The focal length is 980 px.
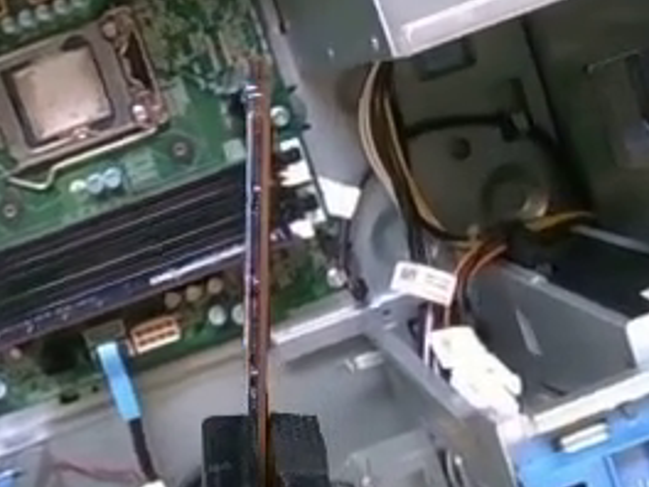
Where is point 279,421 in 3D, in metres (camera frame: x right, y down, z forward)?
(-0.008, 0.029, 0.162)

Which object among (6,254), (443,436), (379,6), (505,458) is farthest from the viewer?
(6,254)

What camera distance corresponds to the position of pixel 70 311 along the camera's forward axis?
1.246ft

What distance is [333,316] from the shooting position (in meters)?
0.427

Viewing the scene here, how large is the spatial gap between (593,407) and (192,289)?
17.2 cm

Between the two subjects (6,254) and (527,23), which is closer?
(6,254)

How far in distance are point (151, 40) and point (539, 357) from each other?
195 millimetres

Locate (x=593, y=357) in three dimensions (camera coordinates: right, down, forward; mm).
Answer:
(82, 35, 320)

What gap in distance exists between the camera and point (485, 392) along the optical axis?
1.004 ft

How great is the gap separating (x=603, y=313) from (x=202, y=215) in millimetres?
164

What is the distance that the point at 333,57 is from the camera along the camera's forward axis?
338 millimetres

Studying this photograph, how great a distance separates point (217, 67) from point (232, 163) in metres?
0.040

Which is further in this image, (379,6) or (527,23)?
(527,23)

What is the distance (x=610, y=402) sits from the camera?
0.283 m

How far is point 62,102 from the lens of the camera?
1.252ft

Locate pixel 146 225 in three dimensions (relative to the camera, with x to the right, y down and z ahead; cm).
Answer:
(-7.4, -0.8, 39.4)

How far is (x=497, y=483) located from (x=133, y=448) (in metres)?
0.167

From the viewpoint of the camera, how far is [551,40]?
1.337 ft

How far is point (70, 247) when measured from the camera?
1.278ft

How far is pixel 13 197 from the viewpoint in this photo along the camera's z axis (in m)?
0.388

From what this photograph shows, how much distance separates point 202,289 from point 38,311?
0.223ft

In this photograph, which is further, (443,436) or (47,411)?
(47,411)

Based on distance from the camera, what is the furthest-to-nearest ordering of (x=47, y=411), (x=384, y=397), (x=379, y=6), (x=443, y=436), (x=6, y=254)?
1. (x=384, y=397)
2. (x=47, y=411)
3. (x=6, y=254)
4. (x=443, y=436)
5. (x=379, y=6)
